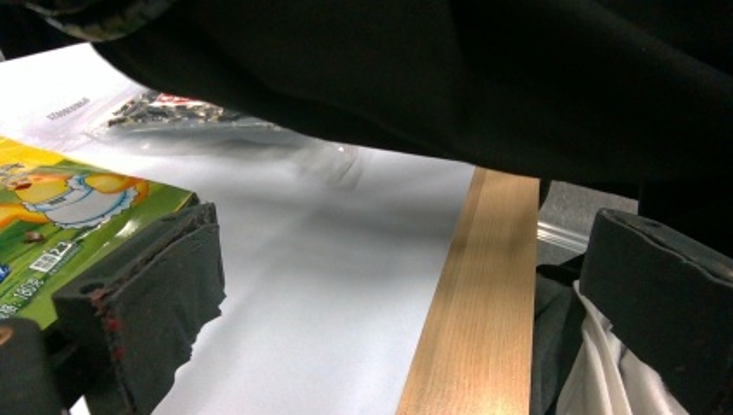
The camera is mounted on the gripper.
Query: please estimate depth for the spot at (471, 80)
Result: Estimated at 143 millimeters.
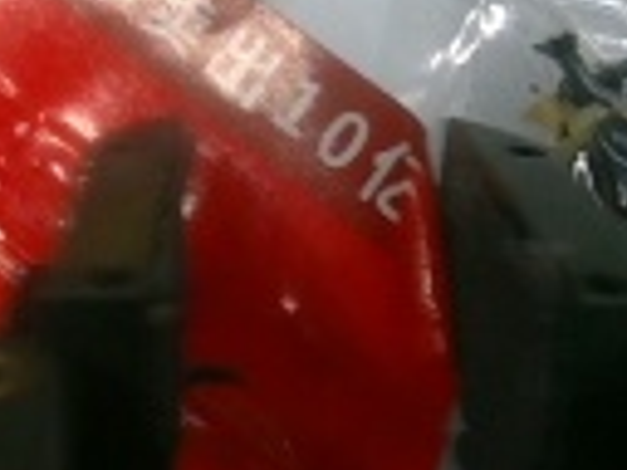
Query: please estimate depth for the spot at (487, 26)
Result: Estimated at 168 millimeters.
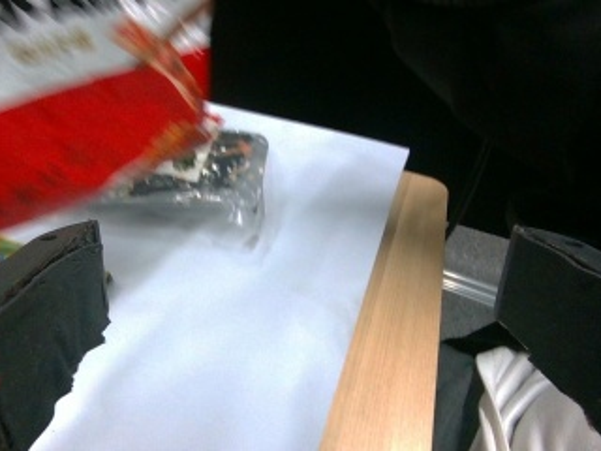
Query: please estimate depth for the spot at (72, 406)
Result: Estimated at 190 millimeters.
